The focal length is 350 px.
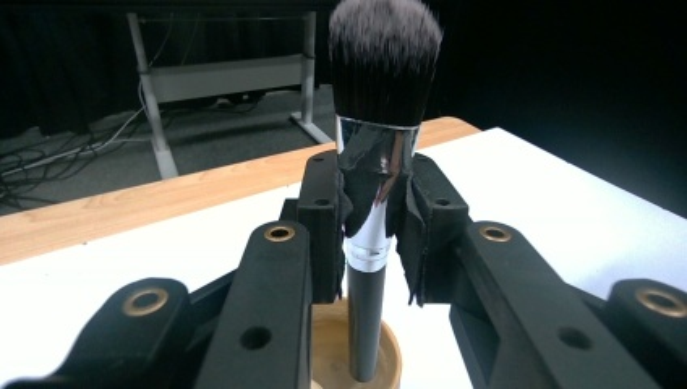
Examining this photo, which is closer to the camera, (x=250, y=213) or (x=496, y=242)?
(x=496, y=242)

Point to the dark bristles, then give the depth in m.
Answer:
(386,55), 0.077 m

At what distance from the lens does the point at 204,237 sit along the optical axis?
0.332 m

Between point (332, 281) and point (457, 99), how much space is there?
53.36 inches

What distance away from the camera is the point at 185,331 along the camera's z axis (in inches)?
2.41

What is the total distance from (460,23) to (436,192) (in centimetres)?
134.8

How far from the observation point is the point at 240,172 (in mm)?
455

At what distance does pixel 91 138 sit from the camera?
1642 millimetres

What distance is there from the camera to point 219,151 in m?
1.708

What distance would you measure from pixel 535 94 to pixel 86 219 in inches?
44.26

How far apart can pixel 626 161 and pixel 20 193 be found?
6.378ft

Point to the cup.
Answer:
[324,357]

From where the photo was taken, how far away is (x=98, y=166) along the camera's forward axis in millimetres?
1494

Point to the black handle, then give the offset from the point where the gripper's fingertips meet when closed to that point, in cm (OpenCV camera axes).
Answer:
(365,323), offset (-0.2, 4.4, 1.4)

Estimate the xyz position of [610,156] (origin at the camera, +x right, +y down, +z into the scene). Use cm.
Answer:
(67.4, -9.7, 88.3)

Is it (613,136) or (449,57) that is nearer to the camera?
(613,136)

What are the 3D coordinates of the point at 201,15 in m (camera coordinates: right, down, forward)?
(-0.674, -0.852, 1.659)

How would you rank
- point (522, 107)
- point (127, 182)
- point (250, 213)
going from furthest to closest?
1. point (127, 182)
2. point (522, 107)
3. point (250, 213)

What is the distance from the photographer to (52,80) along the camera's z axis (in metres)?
1.553

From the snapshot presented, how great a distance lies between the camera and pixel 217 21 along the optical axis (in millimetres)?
1711
